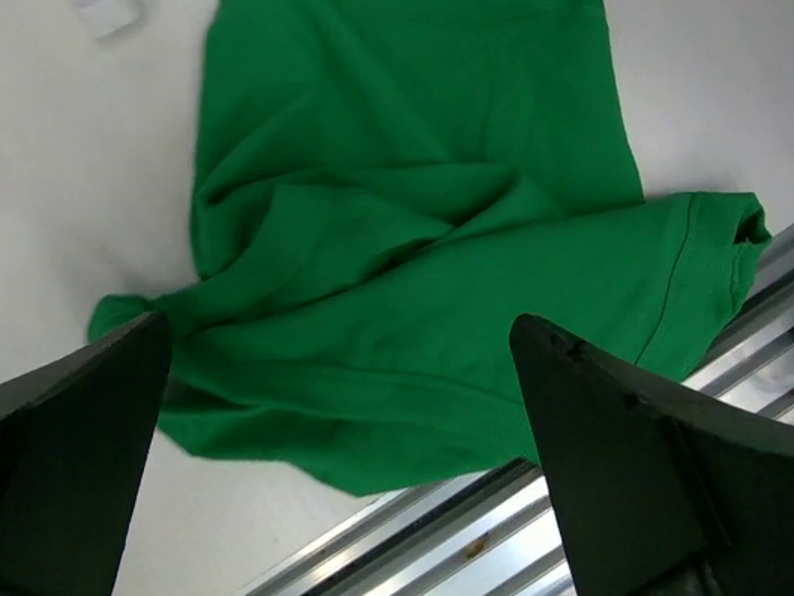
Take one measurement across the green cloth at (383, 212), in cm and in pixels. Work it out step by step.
Real span ≈ 27.7 cm
Opposite edges: (198, 148), (720, 329)
Span in pixels = √((720 - 198)² + (329 - 148)²) = 552 px
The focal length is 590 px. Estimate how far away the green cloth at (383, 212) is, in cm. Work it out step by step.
Distance = focal length · real span / span in pixels = 590 · 27.7 / 552 = 29.6 cm
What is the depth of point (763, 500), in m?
0.06
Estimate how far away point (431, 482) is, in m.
0.29
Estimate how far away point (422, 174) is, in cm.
28.1
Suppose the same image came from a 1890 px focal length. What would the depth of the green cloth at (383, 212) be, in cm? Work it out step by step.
Distance = focal length · real span / span in pixels = 1890 · 27.7 / 552 = 94.8 cm
